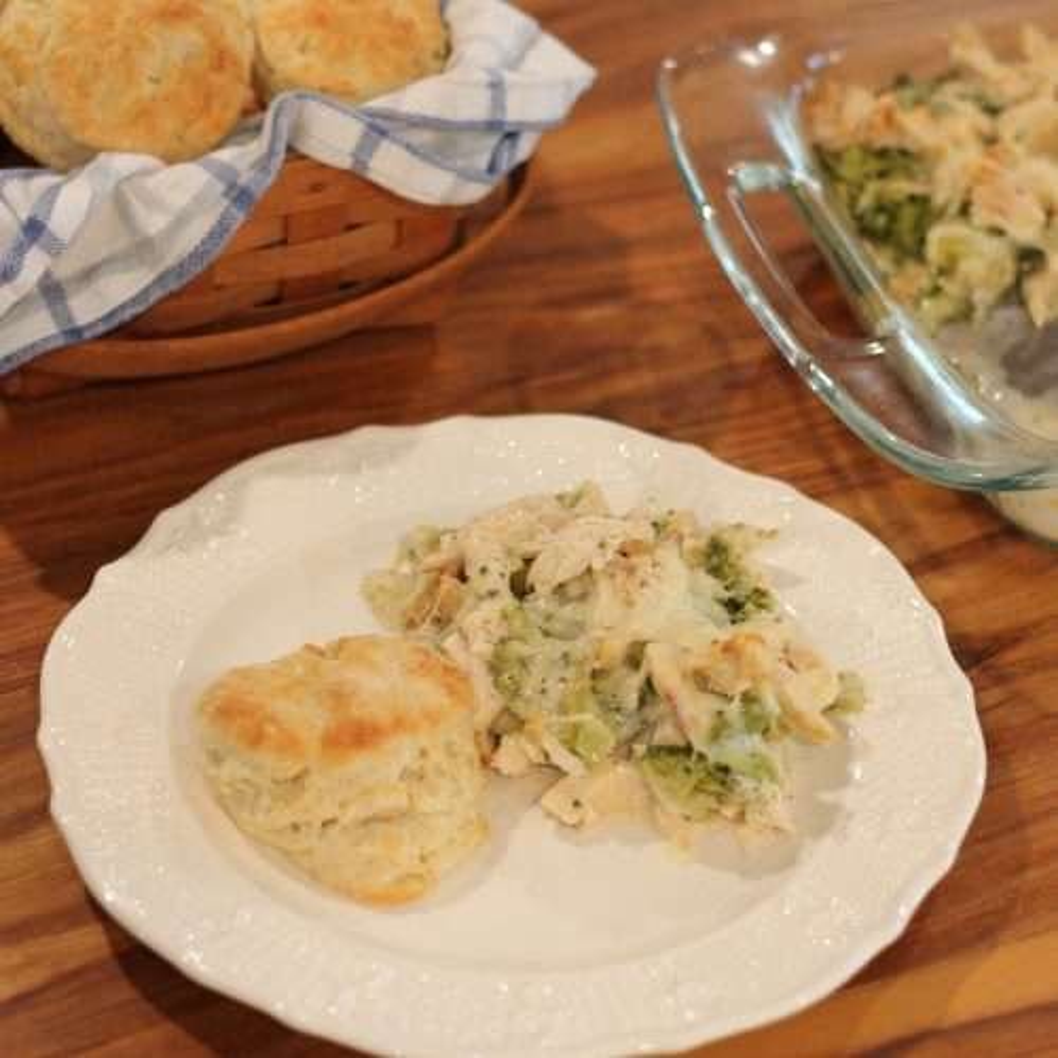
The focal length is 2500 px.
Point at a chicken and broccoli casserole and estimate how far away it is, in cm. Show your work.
Pixel: (623, 654)
Endpoints: (398, 553), (830, 739)
Apparent size = √((830 − 398)² + (739 − 553)²) = 470 px
True size ≈ 13.7 cm
Distance = focal length × true size / apparent size = 2500 × 13.7 / 470 = 72.9 cm
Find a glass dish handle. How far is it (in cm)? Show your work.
Pixel: (777, 278)
Endpoints: (741, 163), (809, 375)
Apparent size = √((809 − 741)² + (375 − 163)²) = 223 px
True size ≈ 7.7 cm
Distance = focal length × true size / apparent size = 2500 × 7.7 / 223 = 86.3 cm
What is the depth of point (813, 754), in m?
0.741
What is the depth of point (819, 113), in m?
0.971
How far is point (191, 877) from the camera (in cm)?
67.6
